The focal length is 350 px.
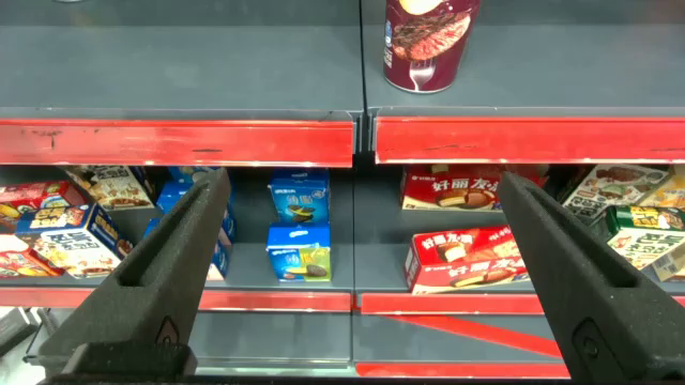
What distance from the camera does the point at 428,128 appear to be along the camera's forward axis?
11.30 inches

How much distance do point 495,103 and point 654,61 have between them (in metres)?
0.164

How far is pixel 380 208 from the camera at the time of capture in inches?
26.55

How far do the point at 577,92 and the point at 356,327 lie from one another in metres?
0.714

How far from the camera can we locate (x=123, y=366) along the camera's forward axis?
0.197 feet

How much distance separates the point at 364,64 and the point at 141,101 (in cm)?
20.6

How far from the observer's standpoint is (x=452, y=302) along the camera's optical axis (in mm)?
581

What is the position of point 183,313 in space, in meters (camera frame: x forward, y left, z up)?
(0.088, 0.040, -0.030)

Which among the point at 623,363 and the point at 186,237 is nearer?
the point at 623,363

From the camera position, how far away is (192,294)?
0.305 ft

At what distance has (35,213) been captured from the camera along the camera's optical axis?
49.6 cm

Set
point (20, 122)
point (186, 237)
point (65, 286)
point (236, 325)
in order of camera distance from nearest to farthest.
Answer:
point (186, 237) < point (20, 122) < point (65, 286) < point (236, 325)

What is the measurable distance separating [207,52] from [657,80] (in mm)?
415

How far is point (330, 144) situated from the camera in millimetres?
294

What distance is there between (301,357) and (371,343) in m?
0.168

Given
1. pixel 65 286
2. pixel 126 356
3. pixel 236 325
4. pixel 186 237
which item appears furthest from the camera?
pixel 236 325

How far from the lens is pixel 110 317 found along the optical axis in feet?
0.226

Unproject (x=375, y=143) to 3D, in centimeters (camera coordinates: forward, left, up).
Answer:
(29.5, -2.7, 4.1)

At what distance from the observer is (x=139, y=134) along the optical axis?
28.9cm

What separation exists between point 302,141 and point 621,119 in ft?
0.843

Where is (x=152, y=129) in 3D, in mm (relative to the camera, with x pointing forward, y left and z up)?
(287, 155, 51)

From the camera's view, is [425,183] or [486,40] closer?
[486,40]

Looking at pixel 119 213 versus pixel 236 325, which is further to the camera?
pixel 236 325
